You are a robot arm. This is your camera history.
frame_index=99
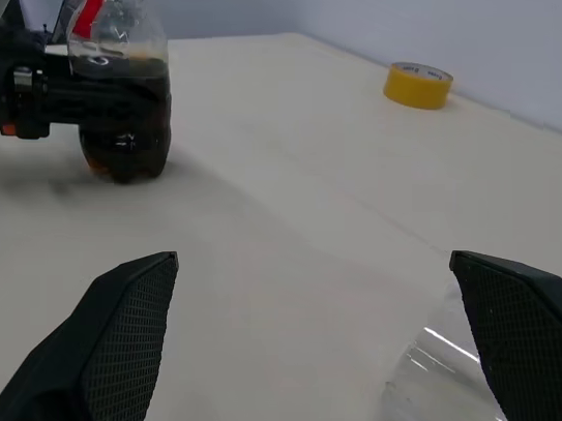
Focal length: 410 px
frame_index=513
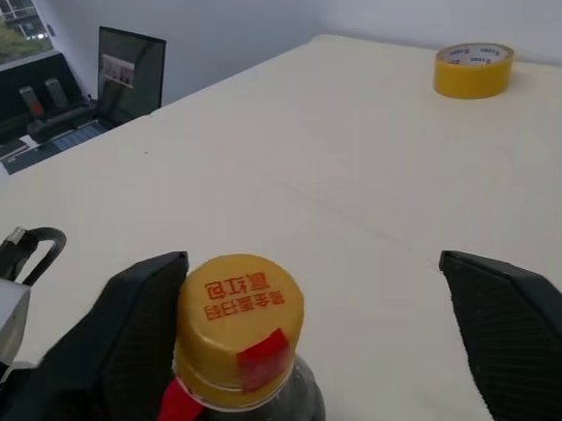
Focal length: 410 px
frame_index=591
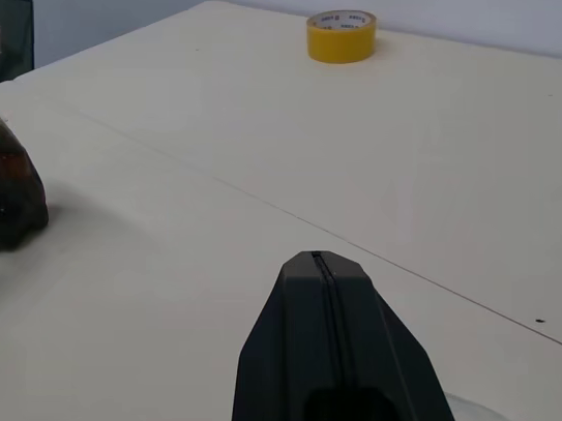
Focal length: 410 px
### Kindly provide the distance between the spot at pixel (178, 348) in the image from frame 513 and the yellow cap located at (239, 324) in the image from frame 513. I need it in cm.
1.5

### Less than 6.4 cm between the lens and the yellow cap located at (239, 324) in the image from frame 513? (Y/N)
N

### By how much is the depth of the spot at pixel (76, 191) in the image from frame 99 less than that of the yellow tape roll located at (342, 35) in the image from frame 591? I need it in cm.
19.8

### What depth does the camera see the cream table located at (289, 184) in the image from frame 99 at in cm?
34.4

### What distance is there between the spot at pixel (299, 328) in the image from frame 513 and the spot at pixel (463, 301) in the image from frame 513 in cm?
3.8

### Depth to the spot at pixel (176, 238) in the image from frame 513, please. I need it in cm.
36.7

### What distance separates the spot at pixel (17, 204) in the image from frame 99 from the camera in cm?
27.2

